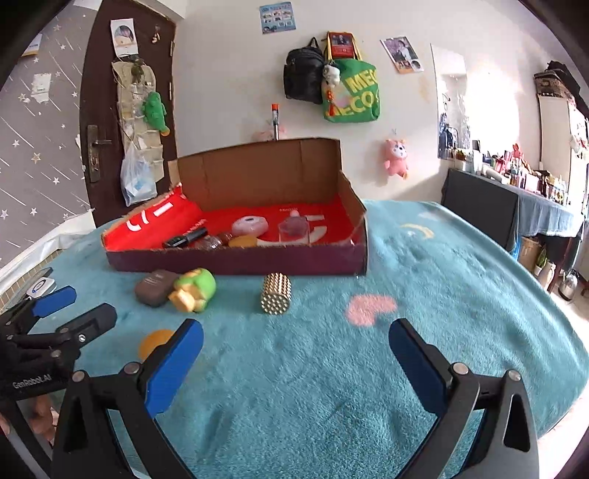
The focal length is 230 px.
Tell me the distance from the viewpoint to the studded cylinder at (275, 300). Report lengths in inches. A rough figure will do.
7 in

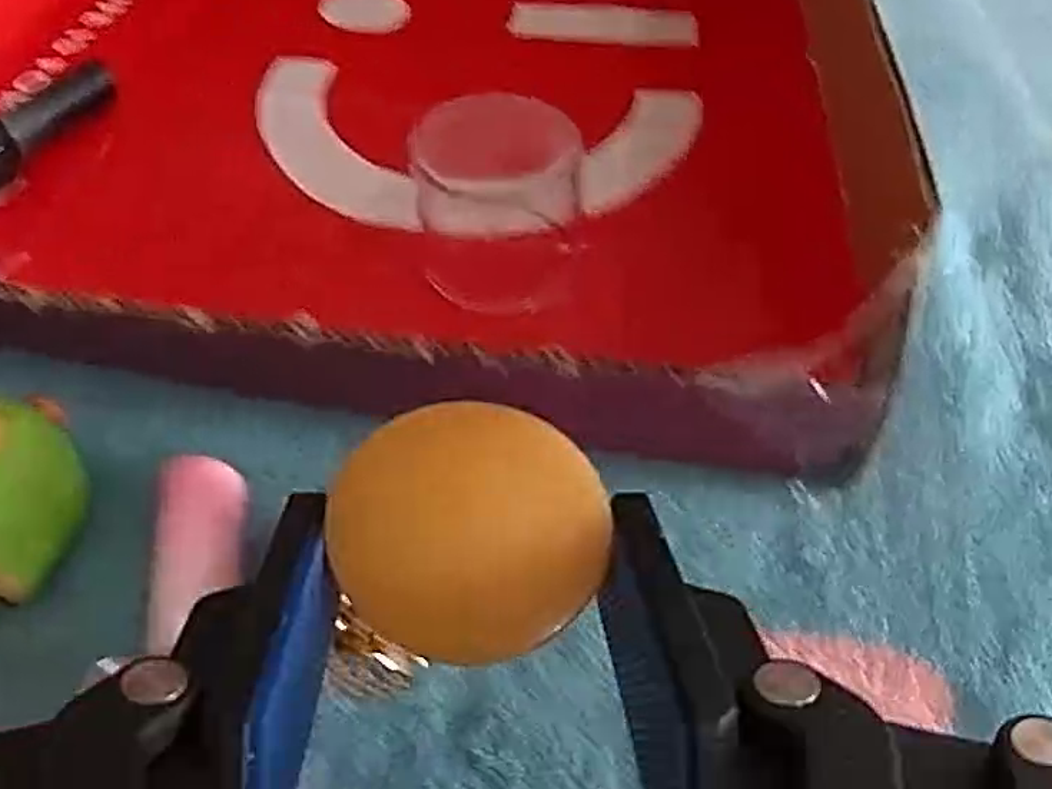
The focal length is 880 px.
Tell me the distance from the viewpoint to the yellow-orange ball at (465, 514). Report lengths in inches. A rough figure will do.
4 in

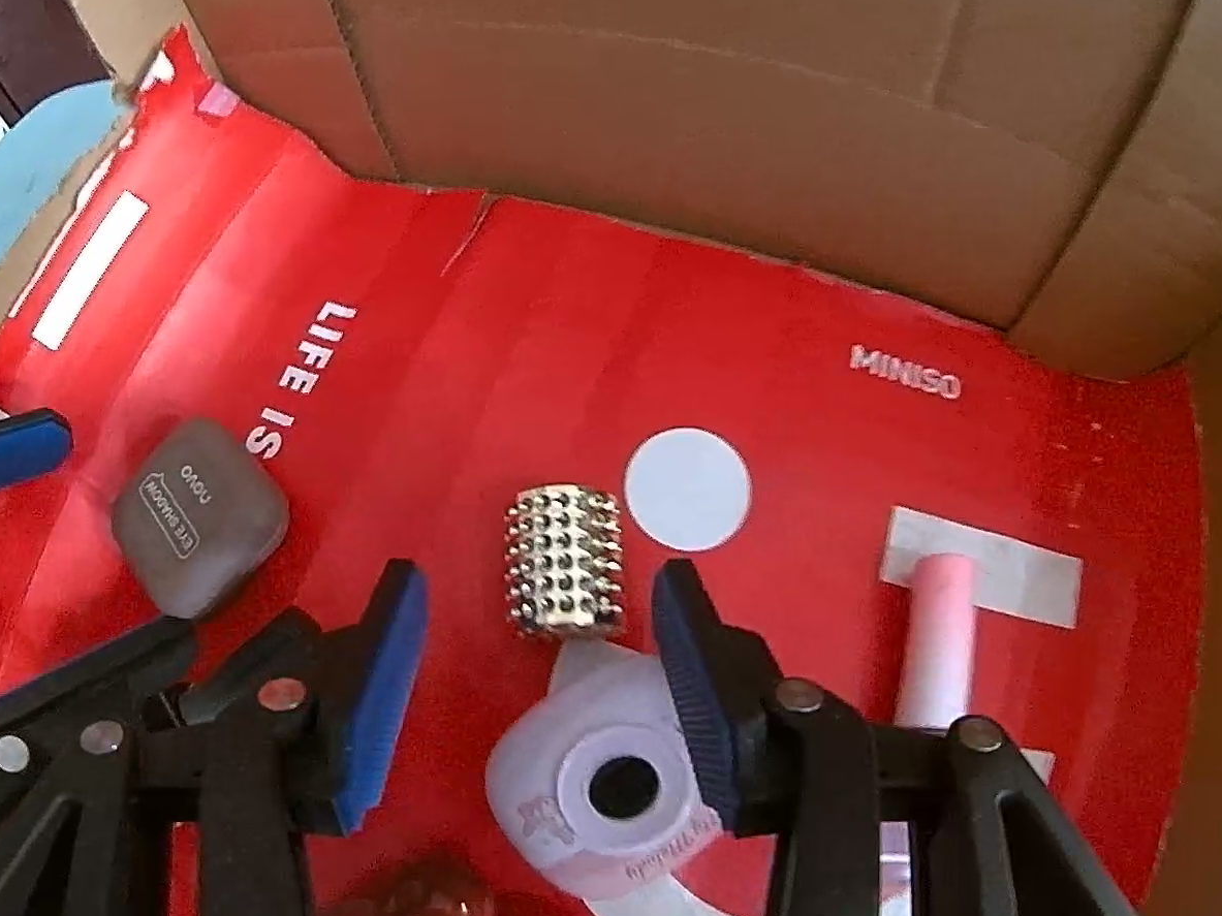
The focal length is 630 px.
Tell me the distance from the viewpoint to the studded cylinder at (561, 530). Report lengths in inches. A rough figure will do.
5 in

